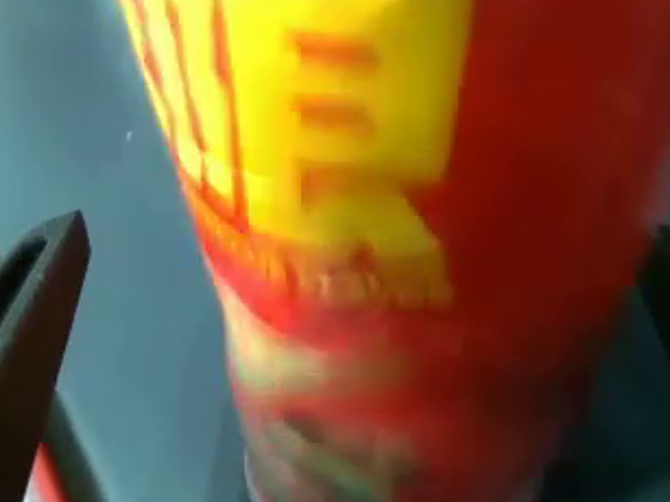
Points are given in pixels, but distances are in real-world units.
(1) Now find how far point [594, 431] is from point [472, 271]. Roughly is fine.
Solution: It's about 5 inches.
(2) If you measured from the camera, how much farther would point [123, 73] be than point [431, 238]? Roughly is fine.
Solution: Point [123, 73] is 9 inches farther back.
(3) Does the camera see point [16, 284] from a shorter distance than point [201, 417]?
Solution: yep
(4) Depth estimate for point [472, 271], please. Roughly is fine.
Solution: I'd estimate 3 inches.
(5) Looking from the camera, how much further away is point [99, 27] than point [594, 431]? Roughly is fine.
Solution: My estimate is 5 inches.
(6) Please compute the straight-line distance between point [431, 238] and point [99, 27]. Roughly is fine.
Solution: About 11 inches.
